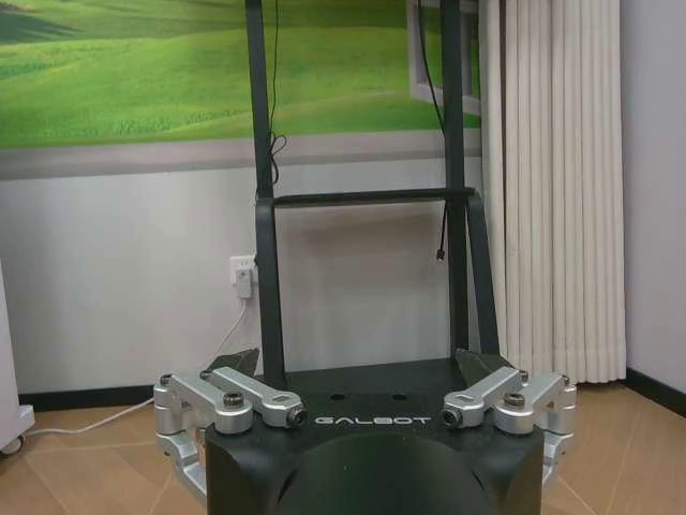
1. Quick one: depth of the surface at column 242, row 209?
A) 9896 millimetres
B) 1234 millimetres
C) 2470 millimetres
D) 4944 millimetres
B
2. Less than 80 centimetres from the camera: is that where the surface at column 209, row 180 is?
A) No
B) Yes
A
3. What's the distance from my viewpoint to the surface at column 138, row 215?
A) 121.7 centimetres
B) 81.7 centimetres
A
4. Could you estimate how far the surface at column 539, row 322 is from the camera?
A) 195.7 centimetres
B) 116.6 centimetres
B
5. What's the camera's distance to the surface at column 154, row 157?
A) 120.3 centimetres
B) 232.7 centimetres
A
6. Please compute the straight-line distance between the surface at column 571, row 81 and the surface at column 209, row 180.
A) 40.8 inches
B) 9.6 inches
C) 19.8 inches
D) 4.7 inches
A
